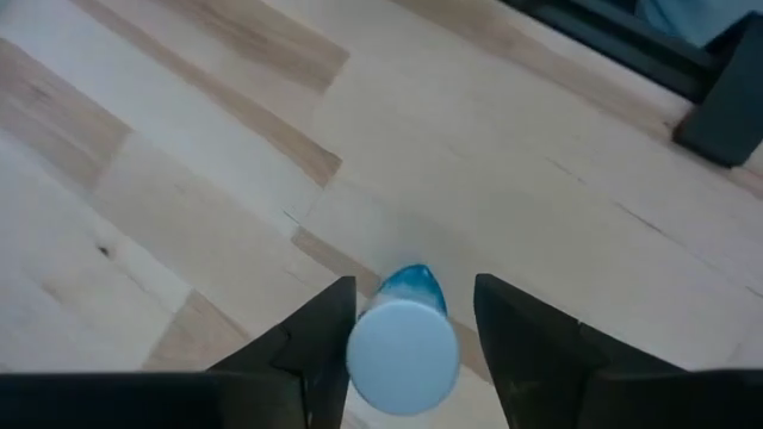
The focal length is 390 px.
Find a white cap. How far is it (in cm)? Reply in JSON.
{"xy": [403, 343], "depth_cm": 7.6}
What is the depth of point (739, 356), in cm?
14.7
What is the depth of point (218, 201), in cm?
18.0
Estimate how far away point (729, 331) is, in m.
0.15
